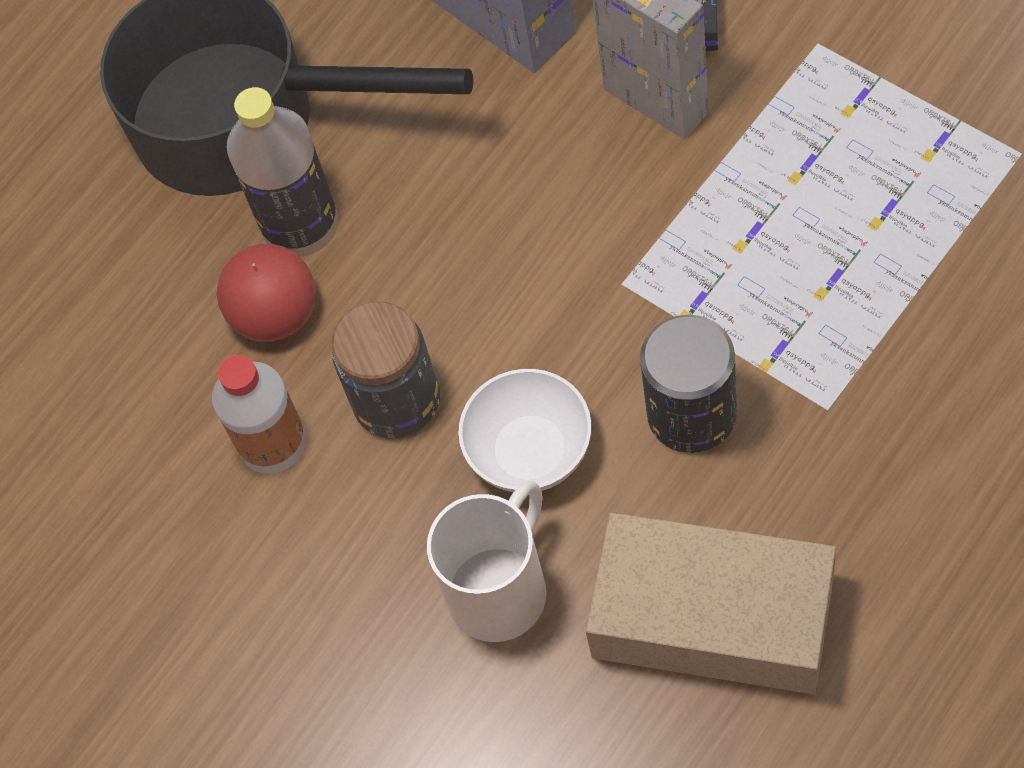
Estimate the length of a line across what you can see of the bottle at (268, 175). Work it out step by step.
Physical size ≈ 6.8 cm
Edges: (241, 186), (317, 156)
Size in pixels = √((317 − 241)² + (186 − 156)²) = 82 px
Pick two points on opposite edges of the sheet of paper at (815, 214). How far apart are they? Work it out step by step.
Physical size ≈ 21.0 cm
Edges: (731, 150), (917, 291)
Size in pixels = √((917 − 731)² + (291 − 150)²) = 233 px
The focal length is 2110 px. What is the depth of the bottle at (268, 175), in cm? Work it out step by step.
Distance = focal length × physical size / size in pixels = 2110 × 6.8 / 82 = 175.0 cm
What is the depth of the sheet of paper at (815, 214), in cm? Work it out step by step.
Distance = focal length × physical size / size in pixels = 2110 × 21.0 / 233 = 190.2 cm
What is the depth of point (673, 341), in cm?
165.1
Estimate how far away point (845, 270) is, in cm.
178.6
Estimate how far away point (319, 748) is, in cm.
165.2
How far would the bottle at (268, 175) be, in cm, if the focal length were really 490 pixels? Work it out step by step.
Distance = focal length × physical size / size in pixels = 490 × 6.8 / 82 = 40.6 cm
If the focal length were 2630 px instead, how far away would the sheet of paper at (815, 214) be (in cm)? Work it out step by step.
Distance = focal length × physical size / size in pixels = 2630 × 21.0 / 233 = 237.0 cm
